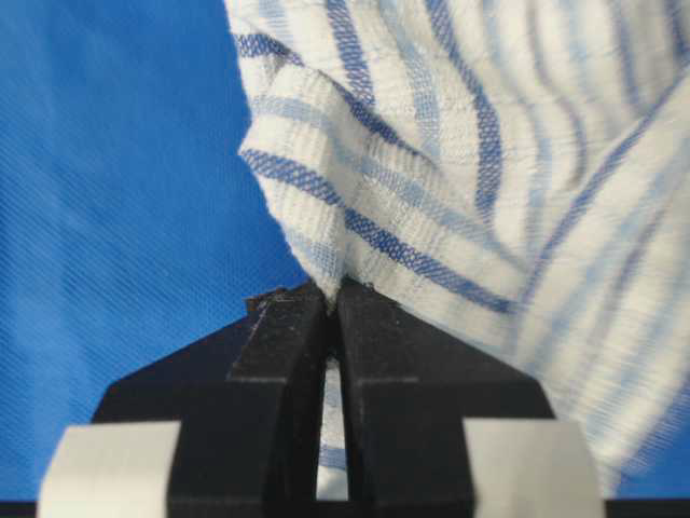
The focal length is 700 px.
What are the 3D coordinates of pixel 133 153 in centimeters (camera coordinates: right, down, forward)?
(-5.5, -3.1, 18.7)

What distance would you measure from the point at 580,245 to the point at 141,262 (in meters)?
0.116

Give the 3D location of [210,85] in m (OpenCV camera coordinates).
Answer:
(-0.035, -0.049, 0.187)

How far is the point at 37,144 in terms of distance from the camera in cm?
18.6

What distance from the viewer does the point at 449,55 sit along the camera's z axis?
175 millimetres

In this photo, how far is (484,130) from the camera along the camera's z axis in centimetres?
17.7

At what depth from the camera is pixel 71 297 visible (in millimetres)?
188

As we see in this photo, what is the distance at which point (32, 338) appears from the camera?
0.618 feet

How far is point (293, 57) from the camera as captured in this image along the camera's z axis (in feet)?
0.562

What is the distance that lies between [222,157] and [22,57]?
0.058m

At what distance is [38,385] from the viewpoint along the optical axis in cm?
18.9

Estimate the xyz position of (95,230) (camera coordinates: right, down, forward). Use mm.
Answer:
(-66, -10, 188)

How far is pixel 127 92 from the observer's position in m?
0.186

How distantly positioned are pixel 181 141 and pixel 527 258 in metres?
0.097

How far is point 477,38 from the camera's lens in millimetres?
174

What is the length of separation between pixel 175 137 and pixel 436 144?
0.069 m

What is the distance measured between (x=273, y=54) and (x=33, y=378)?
4.20 inches

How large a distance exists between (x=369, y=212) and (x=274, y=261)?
0.032m
